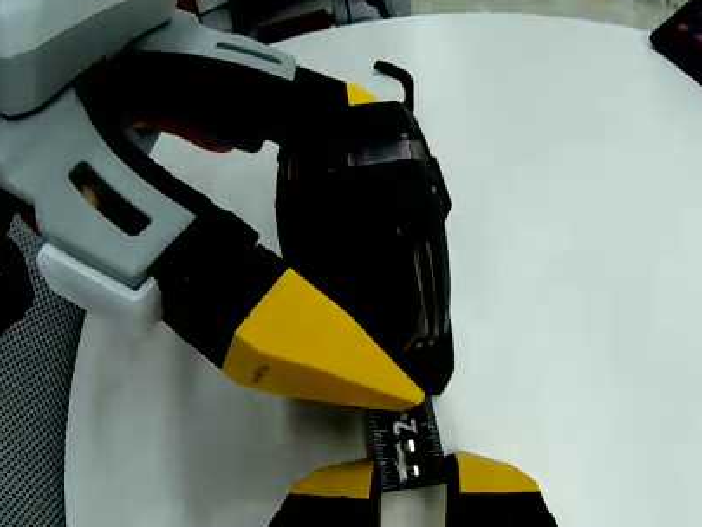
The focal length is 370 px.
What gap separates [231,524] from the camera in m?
0.121

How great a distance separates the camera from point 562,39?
0.940 feet

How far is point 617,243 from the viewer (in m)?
0.151

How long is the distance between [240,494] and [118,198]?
123 mm

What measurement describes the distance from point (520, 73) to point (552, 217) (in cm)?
16.0

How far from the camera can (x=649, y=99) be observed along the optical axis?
0.703 feet

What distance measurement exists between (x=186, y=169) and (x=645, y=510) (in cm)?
35.1

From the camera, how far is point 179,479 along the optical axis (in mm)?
135

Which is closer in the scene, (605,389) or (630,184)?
(605,389)

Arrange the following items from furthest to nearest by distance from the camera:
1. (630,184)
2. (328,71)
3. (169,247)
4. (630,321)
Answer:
(328,71), (630,184), (630,321), (169,247)

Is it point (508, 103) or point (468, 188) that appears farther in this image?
point (508, 103)

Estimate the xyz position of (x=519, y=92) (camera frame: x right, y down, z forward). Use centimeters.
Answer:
(12.1, -13.1, 23.4)

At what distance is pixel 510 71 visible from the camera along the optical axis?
0.830 feet

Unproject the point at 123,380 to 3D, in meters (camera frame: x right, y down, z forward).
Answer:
(-0.130, 0.062, 0.170)

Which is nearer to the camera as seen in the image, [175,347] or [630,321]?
[630,321]

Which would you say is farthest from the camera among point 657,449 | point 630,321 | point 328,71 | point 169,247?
point 328,71

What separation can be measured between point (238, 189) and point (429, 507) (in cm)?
21.0

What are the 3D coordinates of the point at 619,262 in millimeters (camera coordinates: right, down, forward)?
(131, -1, 146)

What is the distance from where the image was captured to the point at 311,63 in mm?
325

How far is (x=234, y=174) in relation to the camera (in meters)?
0.244

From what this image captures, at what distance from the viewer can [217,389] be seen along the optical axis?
0.157 metres

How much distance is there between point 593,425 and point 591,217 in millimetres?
109

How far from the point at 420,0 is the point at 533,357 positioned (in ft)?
9.517
